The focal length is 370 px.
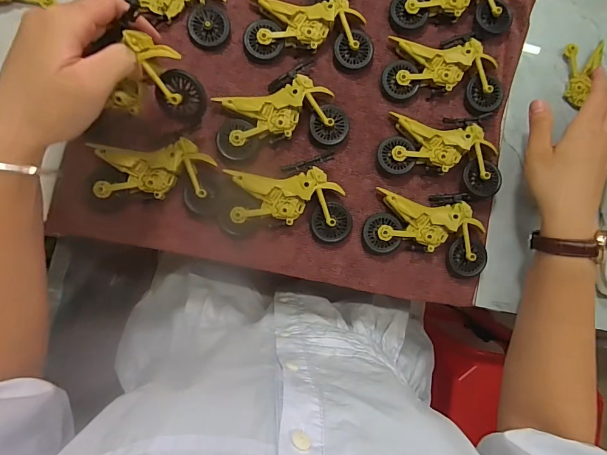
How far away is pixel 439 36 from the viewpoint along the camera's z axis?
360 mm

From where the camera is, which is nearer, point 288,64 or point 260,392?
point 260,392

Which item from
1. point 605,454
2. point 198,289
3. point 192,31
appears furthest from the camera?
point 198,289

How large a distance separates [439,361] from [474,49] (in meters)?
0.586

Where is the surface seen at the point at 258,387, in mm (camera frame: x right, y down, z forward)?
(-29, 104, 244)

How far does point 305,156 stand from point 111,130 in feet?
0.546

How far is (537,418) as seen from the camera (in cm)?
30.8

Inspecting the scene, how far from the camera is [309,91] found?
13.10 inches

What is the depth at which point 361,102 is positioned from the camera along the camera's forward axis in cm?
35.6

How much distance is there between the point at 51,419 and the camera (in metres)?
0.248

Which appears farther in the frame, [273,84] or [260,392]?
[273,84]

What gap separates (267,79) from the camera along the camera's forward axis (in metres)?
0.352

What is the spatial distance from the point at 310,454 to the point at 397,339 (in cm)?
23.5

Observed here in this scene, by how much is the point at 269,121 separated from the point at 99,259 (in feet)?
1.128

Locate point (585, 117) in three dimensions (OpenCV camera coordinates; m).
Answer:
(0.237, -0.092, 0.299)

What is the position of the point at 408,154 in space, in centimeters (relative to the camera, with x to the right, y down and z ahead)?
(9.8, -6.8, 33.8)

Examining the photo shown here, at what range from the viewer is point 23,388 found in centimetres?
24.1

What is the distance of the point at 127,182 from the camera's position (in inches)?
12.90

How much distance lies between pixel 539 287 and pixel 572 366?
2.62 inches

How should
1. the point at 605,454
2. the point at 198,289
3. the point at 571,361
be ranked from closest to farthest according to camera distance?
the point at 605,454 < the point at 571,361 < the point at 198,289

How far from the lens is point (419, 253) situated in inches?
13.82

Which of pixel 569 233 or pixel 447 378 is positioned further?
pixel 447 378

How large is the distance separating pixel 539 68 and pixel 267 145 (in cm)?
29.4
